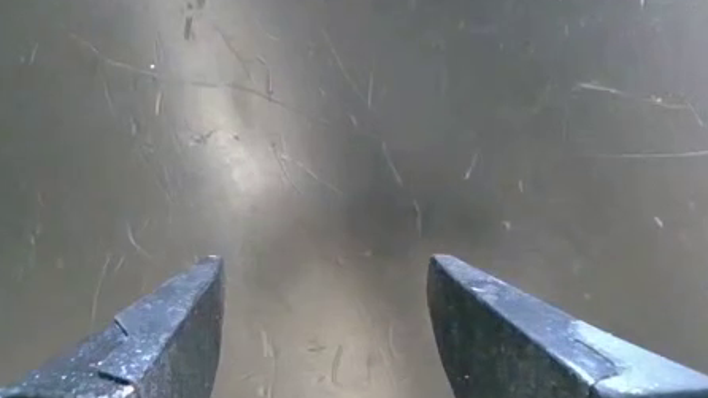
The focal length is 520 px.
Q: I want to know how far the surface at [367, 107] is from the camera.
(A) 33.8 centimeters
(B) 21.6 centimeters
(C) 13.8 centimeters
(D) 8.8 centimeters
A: (B) 21.6 centimeters
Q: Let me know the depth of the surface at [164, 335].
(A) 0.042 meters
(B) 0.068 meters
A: (B) 0.068 meters
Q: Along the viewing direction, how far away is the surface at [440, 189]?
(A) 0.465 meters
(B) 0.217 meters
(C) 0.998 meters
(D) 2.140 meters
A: (B) 0.217 meters
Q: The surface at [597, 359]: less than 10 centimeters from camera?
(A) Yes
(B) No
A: (A) Yes
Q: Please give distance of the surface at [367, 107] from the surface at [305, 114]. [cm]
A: 2.6 centimeters
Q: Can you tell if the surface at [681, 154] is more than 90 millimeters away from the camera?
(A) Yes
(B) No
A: (A) Yes
